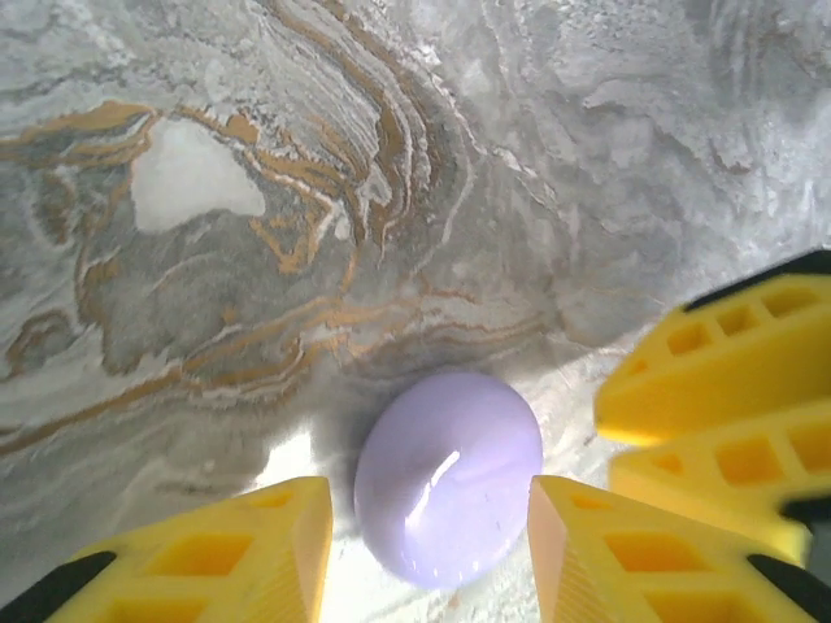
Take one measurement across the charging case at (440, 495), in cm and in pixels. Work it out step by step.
Physical span ≈ 4.7 cm
Endpoints: (414, 584), (476, 374)
Apparent span = √((476 - 414)² + (584 - 374)²) = 219 px
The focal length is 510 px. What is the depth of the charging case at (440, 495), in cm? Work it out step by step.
Distance = focal length × physical span / apparent span = 510 × 4.7 / 219 = 10.9 cm
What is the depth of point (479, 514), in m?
0.110
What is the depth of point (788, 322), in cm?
11.5
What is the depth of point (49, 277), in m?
0.075
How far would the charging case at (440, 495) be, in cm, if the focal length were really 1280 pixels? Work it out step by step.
Distance = focal length × physical span / apparent span = 1280 × 4.7 / 219 = 27.5 cm
